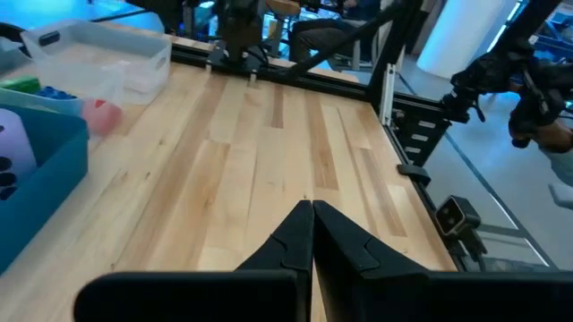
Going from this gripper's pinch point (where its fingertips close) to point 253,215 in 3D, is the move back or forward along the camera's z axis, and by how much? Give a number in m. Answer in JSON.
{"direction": "forward", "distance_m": 0.260}

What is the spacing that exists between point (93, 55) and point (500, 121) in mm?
4266

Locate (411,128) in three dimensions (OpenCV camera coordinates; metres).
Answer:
(0.336, -0.097, 0.790)

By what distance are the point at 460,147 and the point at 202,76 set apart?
2.780 metres

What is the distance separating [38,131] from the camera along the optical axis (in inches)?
13.48

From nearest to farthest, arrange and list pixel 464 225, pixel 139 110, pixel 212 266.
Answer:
pixel 212 266 → pixel 464 225 → pixel 139 110

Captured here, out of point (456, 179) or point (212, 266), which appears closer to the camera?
point (212, 266)

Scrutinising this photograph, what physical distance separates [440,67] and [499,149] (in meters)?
1.607

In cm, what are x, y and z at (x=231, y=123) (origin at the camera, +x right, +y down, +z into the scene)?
(-10.4, -7.3, 53.0)

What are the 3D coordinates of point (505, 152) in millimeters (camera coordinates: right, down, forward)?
(2159, -113, 2854)

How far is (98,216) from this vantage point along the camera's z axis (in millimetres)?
318

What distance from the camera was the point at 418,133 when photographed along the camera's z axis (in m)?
0.798

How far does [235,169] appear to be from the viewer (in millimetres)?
431

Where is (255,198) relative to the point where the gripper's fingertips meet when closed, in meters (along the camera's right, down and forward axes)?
(-0.055, 0.028, 0.285)

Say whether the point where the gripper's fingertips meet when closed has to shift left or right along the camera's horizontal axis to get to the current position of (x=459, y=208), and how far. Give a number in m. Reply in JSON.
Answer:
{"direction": "right", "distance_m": 0.223}

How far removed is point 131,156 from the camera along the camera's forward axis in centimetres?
40.3

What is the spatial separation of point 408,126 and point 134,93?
0.661 m

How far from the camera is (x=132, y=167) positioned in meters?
0.388

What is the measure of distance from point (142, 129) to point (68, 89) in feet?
0.526

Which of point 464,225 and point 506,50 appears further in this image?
point 506,50

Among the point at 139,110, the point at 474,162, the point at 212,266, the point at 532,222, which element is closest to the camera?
the point at 212,266

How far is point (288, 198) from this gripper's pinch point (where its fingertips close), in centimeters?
30.2

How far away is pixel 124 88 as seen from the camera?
48.4 cm

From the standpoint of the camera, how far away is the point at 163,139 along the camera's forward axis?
45.0cm

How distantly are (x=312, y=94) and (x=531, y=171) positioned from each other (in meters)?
2.932

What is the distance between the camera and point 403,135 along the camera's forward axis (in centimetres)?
80.4

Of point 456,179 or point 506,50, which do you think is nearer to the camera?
point 506,50
